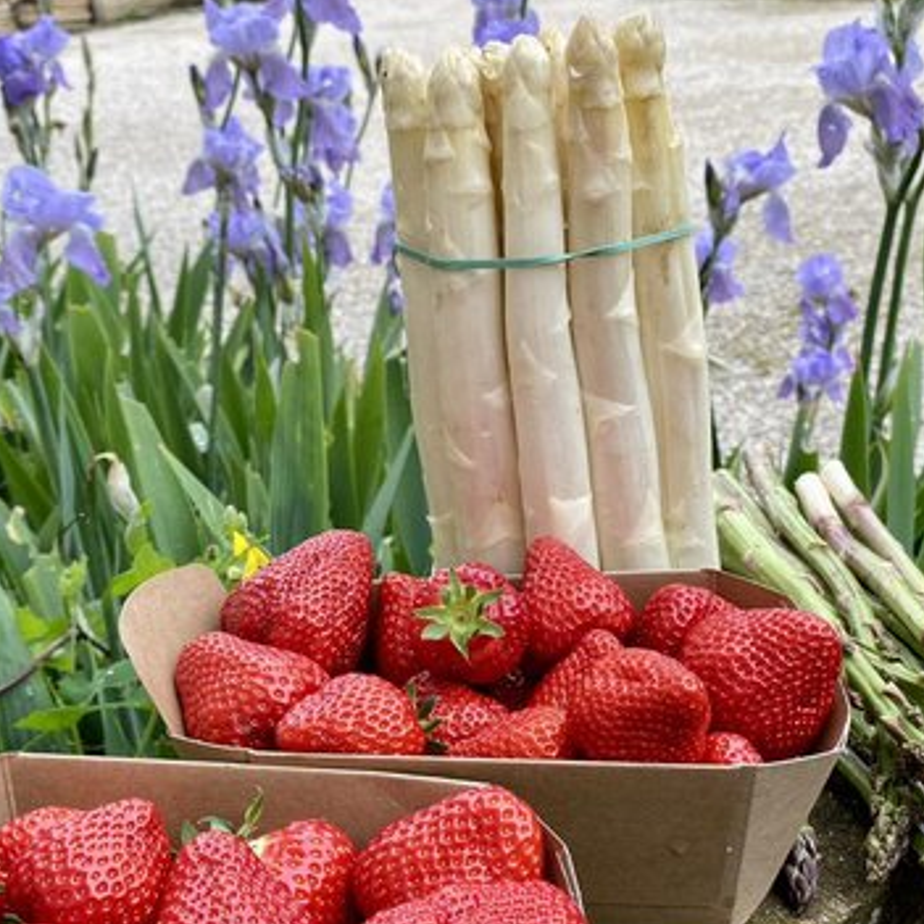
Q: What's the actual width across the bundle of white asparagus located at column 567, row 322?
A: Approx. 8.9 centimetres
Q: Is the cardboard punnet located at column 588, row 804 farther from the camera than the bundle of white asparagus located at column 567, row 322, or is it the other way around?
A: The bundle of white asparagus
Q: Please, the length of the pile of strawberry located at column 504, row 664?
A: Approx. 17.7 centimetres
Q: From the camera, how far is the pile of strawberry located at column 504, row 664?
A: Approx. 64.0 centimetres
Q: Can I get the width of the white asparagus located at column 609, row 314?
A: Approx. 1.9 centimetres
